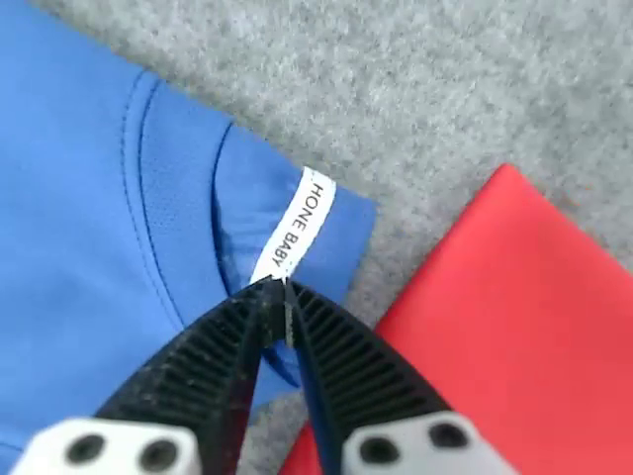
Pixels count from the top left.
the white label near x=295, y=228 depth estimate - 14.2 centimetres.
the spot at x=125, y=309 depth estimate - 14.1 centimetres.
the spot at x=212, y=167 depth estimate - 13.4 centimetres.
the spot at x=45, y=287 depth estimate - 13.7 centimetres.
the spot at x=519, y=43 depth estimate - 13.8 centimetres.
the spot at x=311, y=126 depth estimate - 14.0 centimetres.
